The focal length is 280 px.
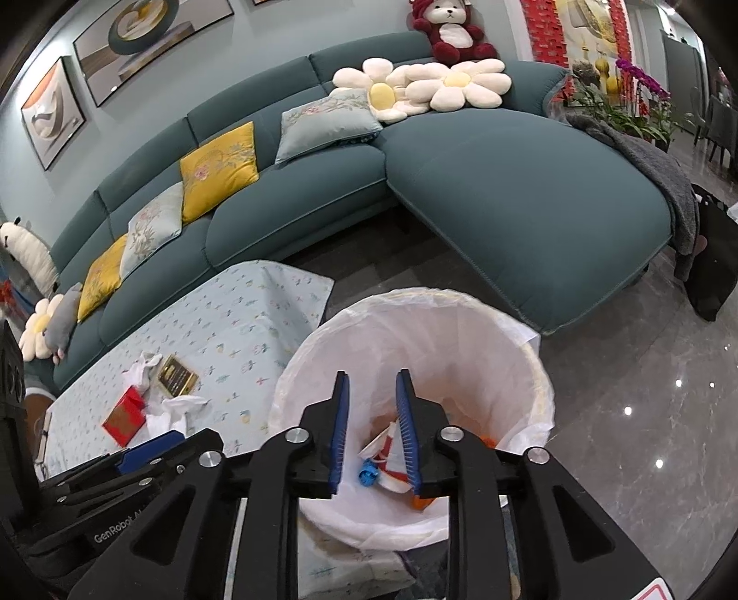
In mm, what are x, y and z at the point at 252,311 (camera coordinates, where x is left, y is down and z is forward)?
(182, 1, 414)

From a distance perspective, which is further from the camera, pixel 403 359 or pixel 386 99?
pixel 386 99

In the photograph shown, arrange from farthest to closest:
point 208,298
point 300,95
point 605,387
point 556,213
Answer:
point 300,95, point 605,387, point 208,298, point 556,213

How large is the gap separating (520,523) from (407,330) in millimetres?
287

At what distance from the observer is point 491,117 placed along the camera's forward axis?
0.797m

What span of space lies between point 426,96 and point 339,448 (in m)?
1.398

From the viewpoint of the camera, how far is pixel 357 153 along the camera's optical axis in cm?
89.2

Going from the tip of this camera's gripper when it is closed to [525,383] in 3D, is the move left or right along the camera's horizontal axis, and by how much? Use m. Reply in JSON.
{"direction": "right", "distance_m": 0.139}

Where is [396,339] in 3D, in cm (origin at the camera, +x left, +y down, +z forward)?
(-3.2, 3.5, 34.8)

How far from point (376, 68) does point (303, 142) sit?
2.163 feet

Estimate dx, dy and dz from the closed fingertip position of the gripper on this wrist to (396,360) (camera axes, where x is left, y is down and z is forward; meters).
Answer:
(-0.033, 0.029, 0.245)

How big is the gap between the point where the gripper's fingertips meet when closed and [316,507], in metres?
0.136

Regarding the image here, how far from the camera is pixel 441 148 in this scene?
702mm

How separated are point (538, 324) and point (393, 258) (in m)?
0.737

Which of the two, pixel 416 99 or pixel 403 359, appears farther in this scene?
pixel 416 99

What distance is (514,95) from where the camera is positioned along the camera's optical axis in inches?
34.40

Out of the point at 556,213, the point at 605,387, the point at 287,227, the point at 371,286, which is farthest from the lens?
the point at 371,286

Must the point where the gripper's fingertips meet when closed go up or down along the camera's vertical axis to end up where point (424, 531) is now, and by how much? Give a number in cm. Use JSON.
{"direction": "down", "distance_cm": 11.7}

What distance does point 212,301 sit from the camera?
476 millimetres

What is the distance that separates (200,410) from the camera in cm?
31.7

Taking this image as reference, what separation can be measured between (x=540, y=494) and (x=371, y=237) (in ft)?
4.006

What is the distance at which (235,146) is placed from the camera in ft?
3.285

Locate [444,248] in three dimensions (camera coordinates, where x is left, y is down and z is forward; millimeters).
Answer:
(-279, -237, 1047)

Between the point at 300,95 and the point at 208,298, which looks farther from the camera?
the point at 300,95

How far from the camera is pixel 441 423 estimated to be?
0.290 feet

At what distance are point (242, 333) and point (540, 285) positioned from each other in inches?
18.25

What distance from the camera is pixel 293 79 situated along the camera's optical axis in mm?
1072
